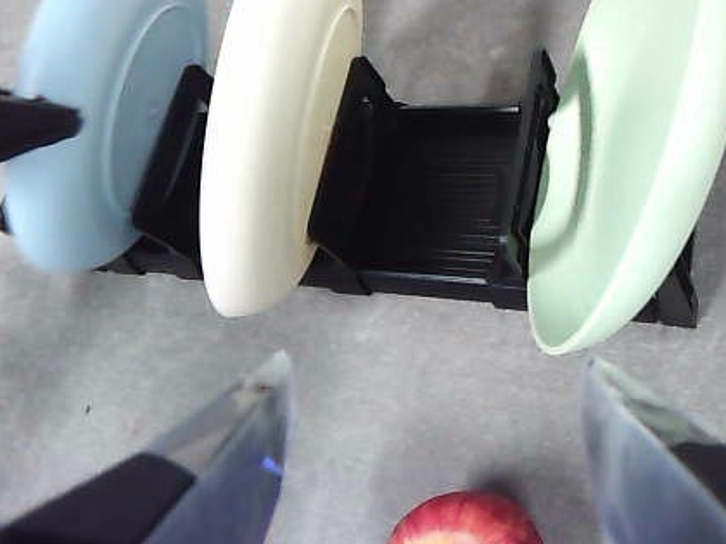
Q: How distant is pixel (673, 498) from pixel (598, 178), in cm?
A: Roughly 30.2 cm.
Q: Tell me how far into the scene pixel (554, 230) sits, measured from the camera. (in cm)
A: I'd say 39.3 cm.
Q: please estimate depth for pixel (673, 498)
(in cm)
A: The depth is 9.5 cm.
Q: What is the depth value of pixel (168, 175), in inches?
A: Looks like 18.4 in.
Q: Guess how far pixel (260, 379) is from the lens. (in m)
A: The depth is 0.124 m.
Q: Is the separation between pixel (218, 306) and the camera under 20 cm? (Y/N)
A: N
